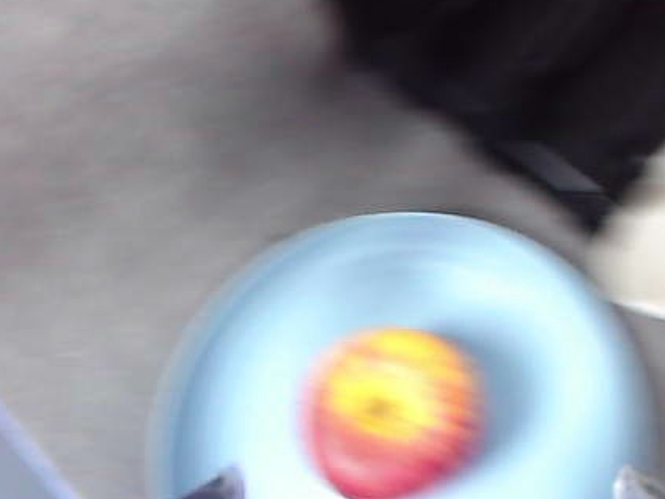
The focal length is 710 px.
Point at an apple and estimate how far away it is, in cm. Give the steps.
Pixel: (392, 410)
Opposite edges: (306, 438), (478, 388)
Size in the image = sqrt((478 - 306)^2 + (438 - 388)^2) = 179 px
Real size ≈ 6.5 cm
Distance from the camera = focal length * real size / size in the image = 710 * 6.5 / 179 = 25.8 cm
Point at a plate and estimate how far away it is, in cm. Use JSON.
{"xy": [547, 498], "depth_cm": 29.7}
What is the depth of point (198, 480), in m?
0.311
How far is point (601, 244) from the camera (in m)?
0.322
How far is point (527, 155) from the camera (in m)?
0.313
